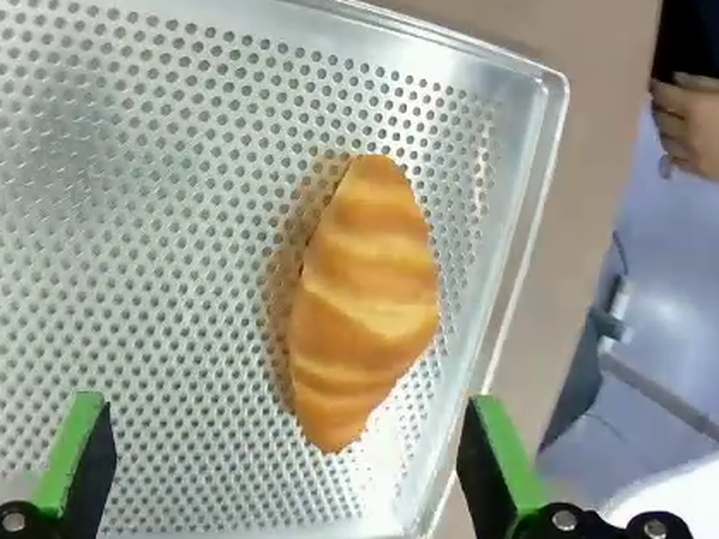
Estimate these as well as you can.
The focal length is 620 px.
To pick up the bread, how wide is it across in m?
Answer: 0.063
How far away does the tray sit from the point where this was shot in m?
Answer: 0.239
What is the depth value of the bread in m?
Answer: 0.256
